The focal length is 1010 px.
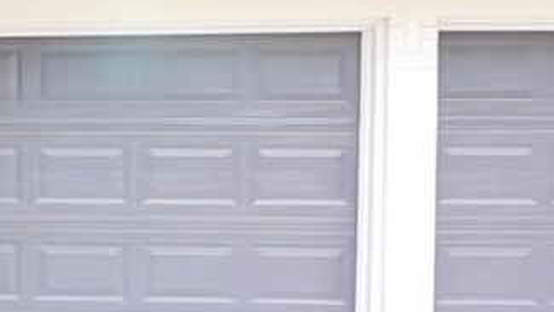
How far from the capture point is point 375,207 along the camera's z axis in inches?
197

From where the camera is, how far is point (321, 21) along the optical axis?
5065 millimetres

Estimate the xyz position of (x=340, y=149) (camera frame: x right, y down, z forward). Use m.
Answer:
(0.32, -0.03, 5.18)

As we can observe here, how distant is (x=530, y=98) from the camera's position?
5.13 meters

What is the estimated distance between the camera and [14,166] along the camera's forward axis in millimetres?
5249

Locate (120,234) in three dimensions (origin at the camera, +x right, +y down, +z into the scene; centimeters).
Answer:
(-82, 41, 523)

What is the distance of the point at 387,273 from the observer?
4.92m

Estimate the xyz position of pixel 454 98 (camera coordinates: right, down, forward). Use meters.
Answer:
(0.90, -0.29, 5.13)

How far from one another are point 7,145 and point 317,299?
1797mm

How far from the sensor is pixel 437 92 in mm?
5009

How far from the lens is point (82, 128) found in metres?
5.24

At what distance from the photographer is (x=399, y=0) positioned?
4963 mm

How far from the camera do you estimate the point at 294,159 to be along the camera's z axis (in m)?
5.18
